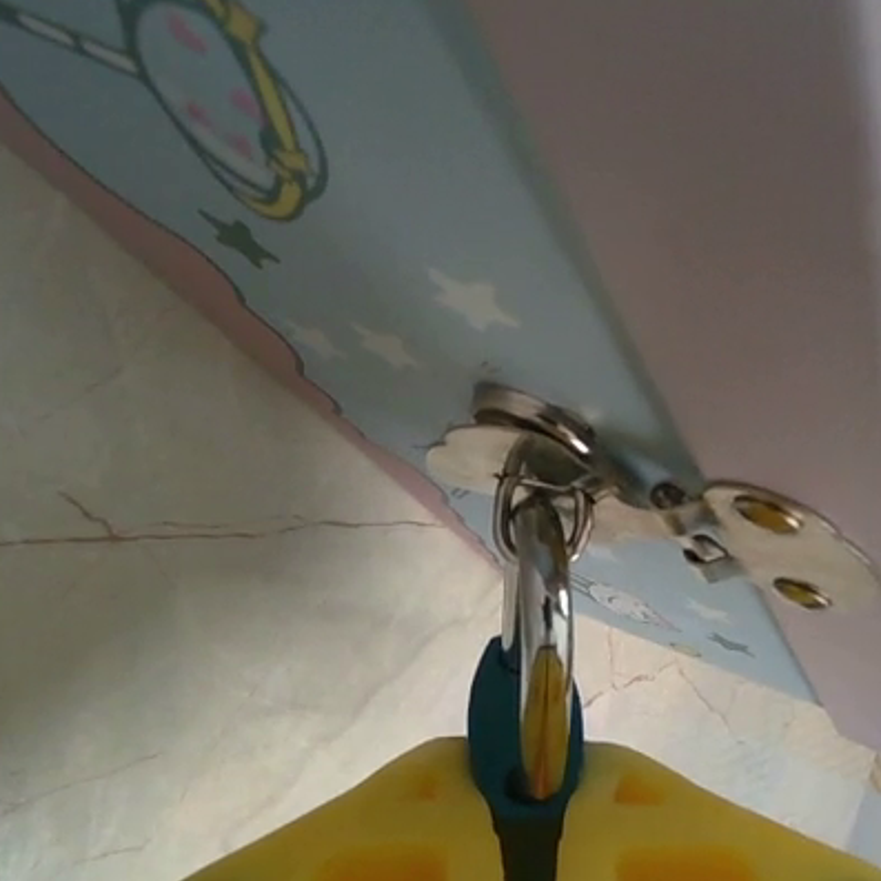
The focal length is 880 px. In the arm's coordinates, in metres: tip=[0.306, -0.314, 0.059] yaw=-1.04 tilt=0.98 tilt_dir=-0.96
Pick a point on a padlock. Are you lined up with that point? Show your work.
Padlock: pixel (531, 780)
Spot straight below the gripper: (270, 677)
Error right in the image: about -0.008 m, after correcting for the viewing angle (in raw pixels, the point is right of the landing spot)
Error up in the image: about 0.012 m, after correcting for the viewing angle (in raw pixels, the point is below the landing spot)
Image right, in the arm's axes = (cos(yaw), sin(yaw)) = (cos(-1.04), sin(-1.04)) = (0.506, -0.862)
Image up, in the arm's axes = (-sin(yaw), cos(yaw)) = (0.862, 0.506)
Move = error right * image right + error up * image up = -0.008 * (0.506, -0.862) + 0.012 * (0.862, 0.506) = (0.006, 0.013) m
New position = tip + move = (0.306, -0.314) + (0.006, 0.013) = (0.312, -0.301) m
Distance to move = sqrt(0.006^2 + 0.013^2) = 0.014 m
Lined up (within 0.02 m)? 0.014 < 0.02, so yes
